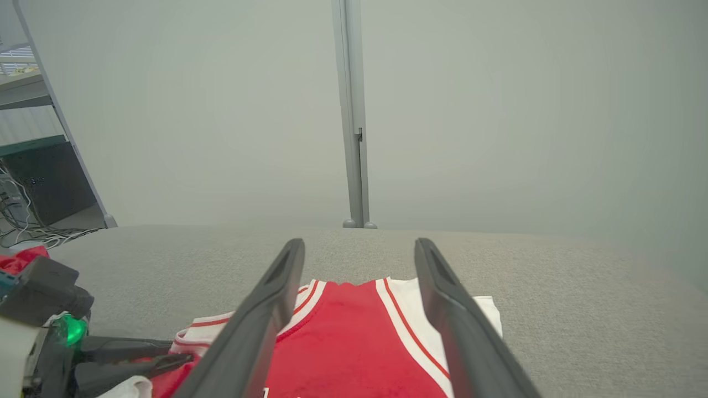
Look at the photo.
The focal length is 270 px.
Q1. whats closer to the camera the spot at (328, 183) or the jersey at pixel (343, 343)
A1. the jersey at pixel (343, 343)

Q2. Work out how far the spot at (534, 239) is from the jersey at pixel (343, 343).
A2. about 14.1 in

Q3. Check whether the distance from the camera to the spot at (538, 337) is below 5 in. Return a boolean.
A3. false

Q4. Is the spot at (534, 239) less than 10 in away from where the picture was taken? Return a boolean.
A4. false

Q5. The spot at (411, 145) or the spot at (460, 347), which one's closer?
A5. the spot at (460, 347)

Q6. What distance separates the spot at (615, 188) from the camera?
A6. about 23.4 in

